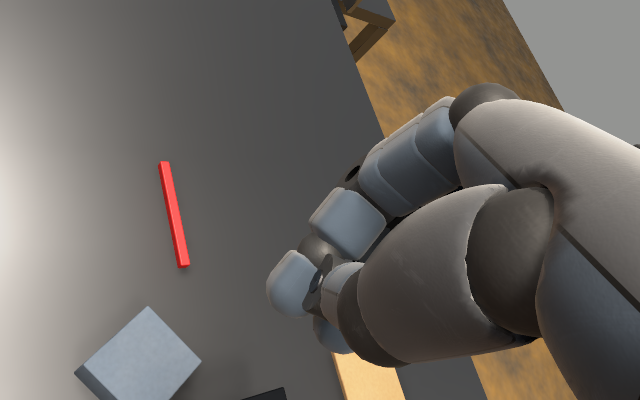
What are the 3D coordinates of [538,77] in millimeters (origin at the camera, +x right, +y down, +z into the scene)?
(2067, -1159, 4529)

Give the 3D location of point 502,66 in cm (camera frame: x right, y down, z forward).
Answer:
(155.5, -113.7, 407.8)

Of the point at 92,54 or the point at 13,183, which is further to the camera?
the point at 92,54

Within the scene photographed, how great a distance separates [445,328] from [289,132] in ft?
2.38

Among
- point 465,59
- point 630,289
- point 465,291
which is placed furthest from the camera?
point 465,59

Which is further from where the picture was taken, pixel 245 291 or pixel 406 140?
pixel 245 291

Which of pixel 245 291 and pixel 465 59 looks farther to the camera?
pixel 465 59

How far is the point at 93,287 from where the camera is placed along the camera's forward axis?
19.57 inches

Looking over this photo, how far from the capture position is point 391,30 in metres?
3.13

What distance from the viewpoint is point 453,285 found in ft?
0.24

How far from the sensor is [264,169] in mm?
716

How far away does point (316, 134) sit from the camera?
82.6 centimetres

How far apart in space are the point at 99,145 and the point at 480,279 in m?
0.58

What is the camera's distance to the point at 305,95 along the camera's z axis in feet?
2.81

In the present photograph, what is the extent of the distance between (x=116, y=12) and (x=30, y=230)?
0.36 m

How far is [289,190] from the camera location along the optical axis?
2.385 ft

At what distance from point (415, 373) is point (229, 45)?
598 mm

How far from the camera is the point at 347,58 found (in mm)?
1000

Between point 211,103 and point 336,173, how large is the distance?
0.23 m

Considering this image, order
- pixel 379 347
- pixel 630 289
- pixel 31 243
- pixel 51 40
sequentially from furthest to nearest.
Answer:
pixel 51 40 → pixel 31 243 → pixel 379 347 → pixel 630 289

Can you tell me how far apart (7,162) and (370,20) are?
1.17 meters

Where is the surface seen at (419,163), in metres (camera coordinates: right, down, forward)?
(0.025, -0.009, 0.121)

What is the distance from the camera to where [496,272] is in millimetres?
69
